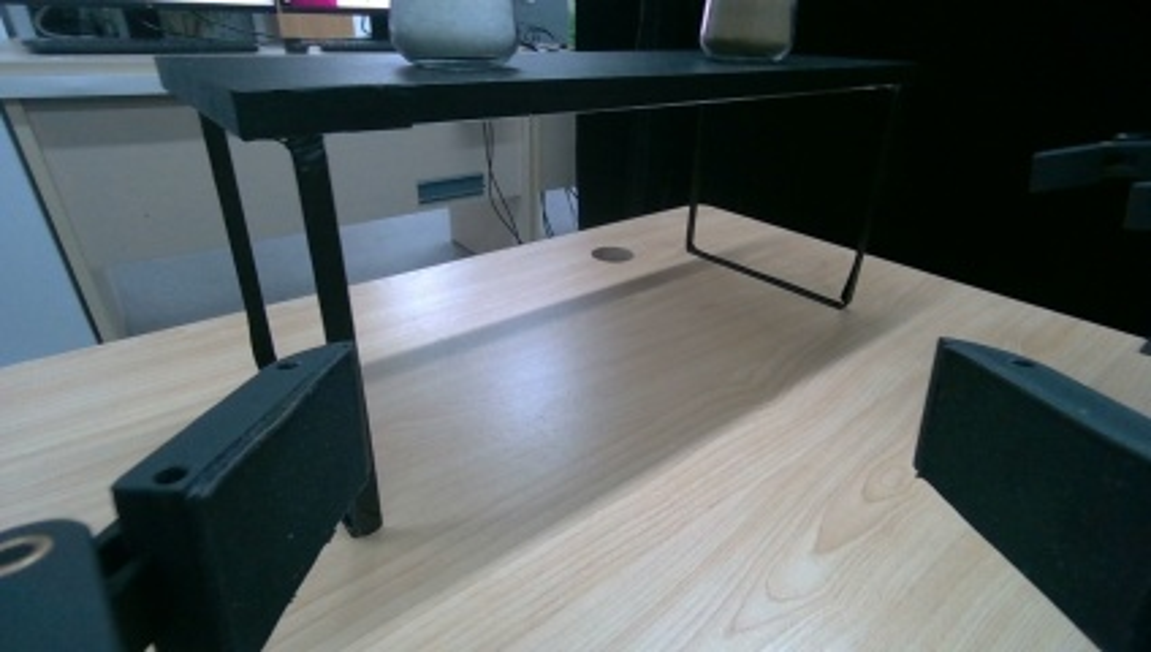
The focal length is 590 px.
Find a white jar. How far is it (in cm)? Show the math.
Location: (451, 31)
Endpoints: (392, 33), (517, 33)
Size in the image = 517 − 392 = 125 px
Actual size ≈ 6.7 cm
Depth = focal length × actual size ÷ size in the image = 590 × 6.7 ÷ 125 = 31.6 cm
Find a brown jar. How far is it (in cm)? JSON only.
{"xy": [747, 28], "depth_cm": 46.4}
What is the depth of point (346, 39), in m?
1.791
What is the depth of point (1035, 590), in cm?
30.7
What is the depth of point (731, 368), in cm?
51.1
